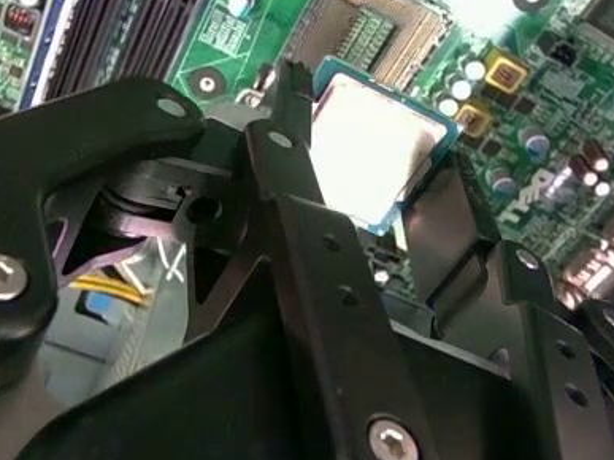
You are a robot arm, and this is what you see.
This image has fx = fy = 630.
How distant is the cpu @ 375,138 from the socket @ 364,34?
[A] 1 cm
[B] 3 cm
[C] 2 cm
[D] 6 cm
[D] 6 cm
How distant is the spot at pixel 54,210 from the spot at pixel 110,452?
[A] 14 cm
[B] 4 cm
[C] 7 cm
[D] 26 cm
[B] 4 cm
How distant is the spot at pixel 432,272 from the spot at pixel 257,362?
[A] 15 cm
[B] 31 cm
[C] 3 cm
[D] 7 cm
[D] 7 cm
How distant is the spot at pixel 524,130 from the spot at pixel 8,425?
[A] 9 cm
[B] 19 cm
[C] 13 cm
[B] 19 cm
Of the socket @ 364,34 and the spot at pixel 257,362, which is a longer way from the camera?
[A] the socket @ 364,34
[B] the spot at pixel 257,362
[A] the socket @ 364,34
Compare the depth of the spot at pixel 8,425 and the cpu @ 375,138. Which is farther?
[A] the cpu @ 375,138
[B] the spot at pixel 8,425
[A] the cpu @ 375,138
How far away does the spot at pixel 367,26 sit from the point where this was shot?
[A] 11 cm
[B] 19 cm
[B] 19 cm
